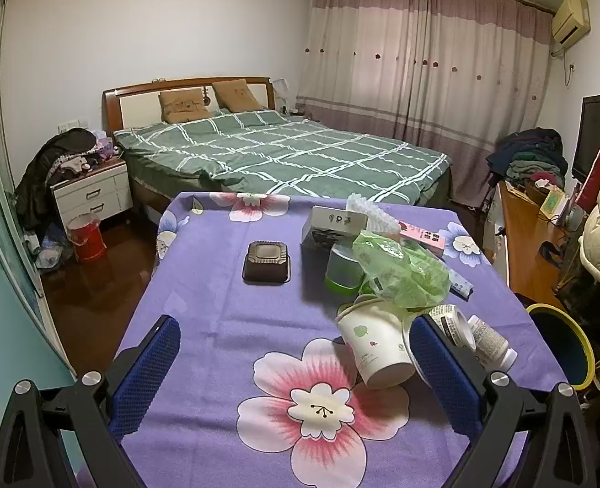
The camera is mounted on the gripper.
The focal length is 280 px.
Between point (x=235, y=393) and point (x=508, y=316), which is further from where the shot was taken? Point (x=508, y=316).
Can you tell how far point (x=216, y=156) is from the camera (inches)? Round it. 59 in.
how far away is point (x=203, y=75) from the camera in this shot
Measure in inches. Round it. 88 in.
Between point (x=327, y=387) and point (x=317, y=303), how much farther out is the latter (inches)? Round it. 4 in.
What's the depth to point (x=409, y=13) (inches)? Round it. 85 in.
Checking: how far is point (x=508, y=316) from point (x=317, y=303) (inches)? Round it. 13 in.
